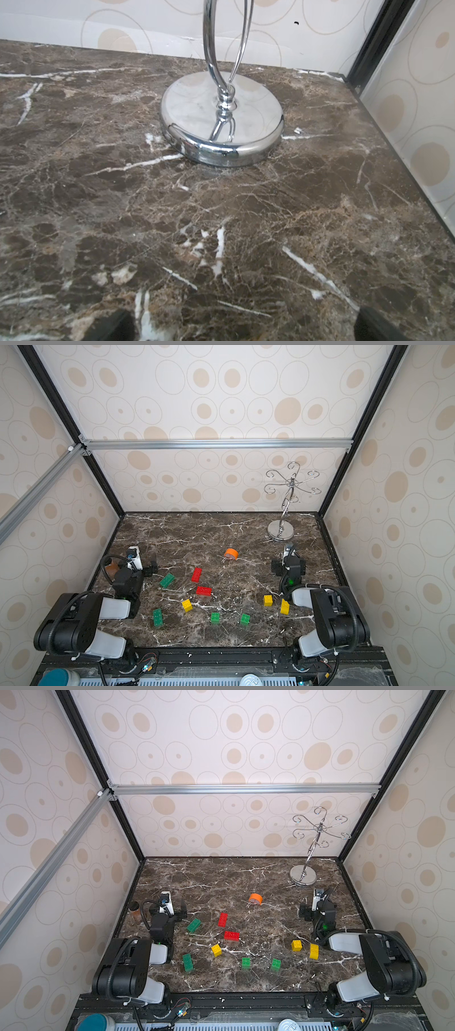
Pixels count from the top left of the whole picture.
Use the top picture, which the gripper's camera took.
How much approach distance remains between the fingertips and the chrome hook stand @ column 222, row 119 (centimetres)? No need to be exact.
The chrome hook stand @ column 222, row 119 is 19 cm ahead.
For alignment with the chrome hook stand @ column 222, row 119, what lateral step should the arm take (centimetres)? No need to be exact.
Looks like 3 cm left.
